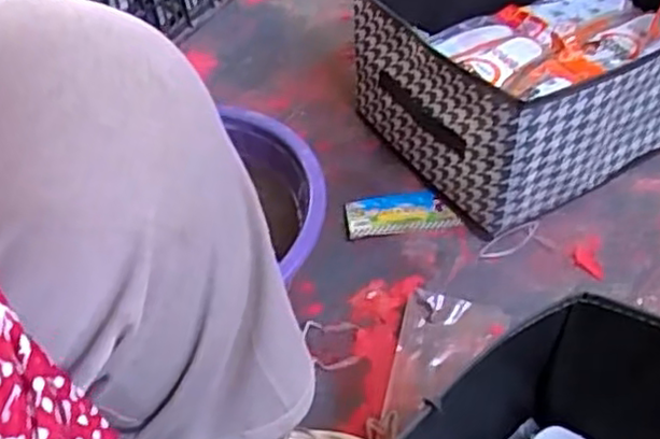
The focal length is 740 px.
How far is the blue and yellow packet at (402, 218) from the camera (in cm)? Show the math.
Edge pixels: (346, 228), (455, 213)
Actual size ≈ 12.2 cm
Size in pixels = √((455 − 346)² + (228 − 213)²) = 110 px
Depth = focal length × actual size ÷ size in pixels = 740 × 12.2 ÷ 110 = 82.1 cm
